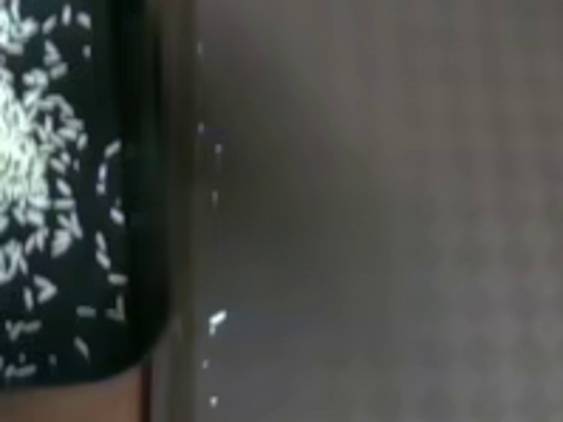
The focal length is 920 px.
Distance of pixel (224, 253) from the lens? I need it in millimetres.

319 mm

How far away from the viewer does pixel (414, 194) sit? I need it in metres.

0.341 m

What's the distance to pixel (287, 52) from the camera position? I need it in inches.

13.7 in

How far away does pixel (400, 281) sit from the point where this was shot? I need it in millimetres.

330 mm

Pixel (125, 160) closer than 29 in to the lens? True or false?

true

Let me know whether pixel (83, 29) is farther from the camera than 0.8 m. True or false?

false

